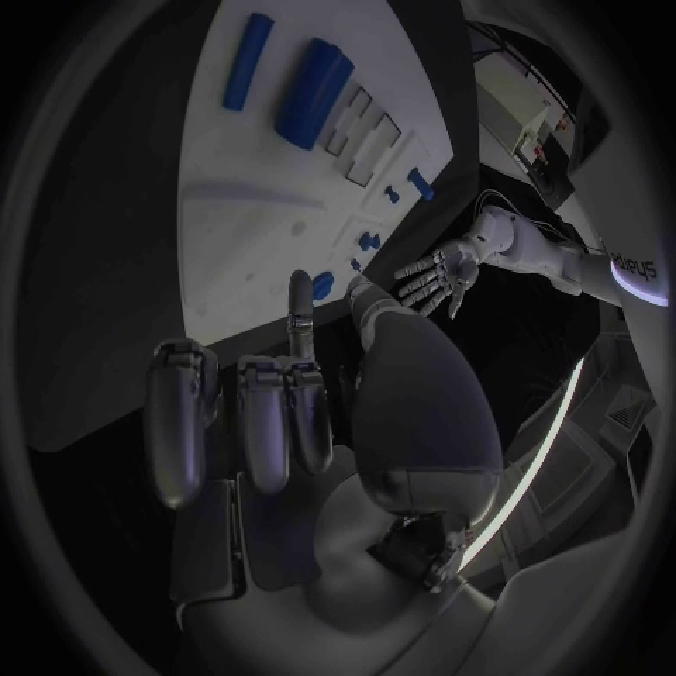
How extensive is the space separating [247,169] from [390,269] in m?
0.54

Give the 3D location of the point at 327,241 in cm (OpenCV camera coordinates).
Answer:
(-0.9, -11.3, 26.6)

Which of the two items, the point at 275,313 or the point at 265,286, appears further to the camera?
the point at 275,313

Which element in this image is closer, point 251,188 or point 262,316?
point 251,188

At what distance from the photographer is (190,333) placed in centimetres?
21.9

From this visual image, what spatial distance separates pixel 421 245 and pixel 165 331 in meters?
0.69

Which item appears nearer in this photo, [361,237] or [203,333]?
[203,333]

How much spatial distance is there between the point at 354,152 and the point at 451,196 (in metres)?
0.41

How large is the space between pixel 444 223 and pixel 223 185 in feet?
2.16

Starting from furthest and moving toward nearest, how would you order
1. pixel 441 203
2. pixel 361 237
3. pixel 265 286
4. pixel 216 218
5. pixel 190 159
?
pixel 441 203 → pixel 361 237 → pixel 265 286 → pixel 216 218 → pixel 190 159

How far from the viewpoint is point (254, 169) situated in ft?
0.39

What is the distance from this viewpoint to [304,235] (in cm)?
21.8

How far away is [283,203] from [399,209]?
9.34 inches

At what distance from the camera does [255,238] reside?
169mm

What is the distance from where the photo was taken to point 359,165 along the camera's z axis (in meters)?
0.16

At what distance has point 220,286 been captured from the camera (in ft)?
0.60

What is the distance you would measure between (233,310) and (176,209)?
6.27 inches

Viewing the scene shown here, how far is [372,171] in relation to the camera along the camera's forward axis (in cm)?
17.6

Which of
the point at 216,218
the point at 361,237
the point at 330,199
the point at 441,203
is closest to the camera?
the point at 216,218

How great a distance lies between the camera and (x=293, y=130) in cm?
9.2

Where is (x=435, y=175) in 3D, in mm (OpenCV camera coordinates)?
(189, -240, 271)

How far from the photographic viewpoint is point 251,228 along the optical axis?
157mm

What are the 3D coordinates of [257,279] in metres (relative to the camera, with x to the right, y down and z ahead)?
(-0.096, -0.058, 0.222)
